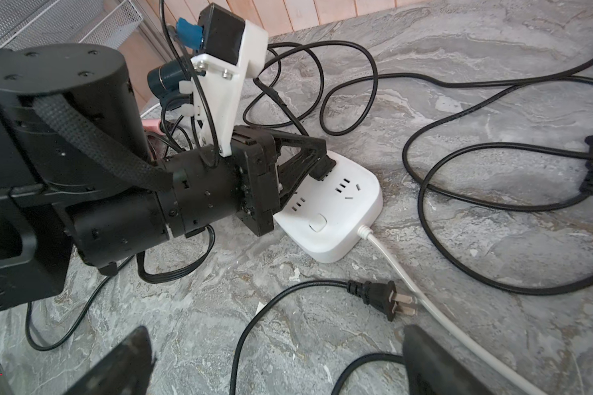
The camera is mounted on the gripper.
- If the picture loses rows of pixels from its top, does the white square power strip at (x=335, y=204) outlast the plug at (x=380, y=296)?
[A] yes
[B] no
- B
- Suppose the picture is drawn on a screen starting at its bottom row. Which shows up first, the plug at (x=380, y=296) or the white square power strip at (x=335, y=204)?
[A] the white square power strip
[B] the plug
- B
